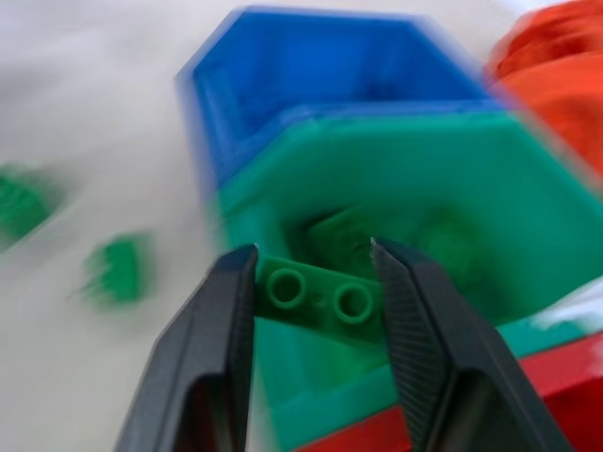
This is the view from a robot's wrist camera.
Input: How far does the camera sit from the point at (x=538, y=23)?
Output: 33.8 centimeters
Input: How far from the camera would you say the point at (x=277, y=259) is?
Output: 9.0 centimeters
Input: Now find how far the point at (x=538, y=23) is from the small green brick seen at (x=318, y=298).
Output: 38.7 centimeters
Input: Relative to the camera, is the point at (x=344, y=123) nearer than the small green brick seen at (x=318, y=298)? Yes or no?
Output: No
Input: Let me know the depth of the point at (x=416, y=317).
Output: 6.5 centimeters
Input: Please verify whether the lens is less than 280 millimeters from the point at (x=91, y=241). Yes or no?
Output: Yes
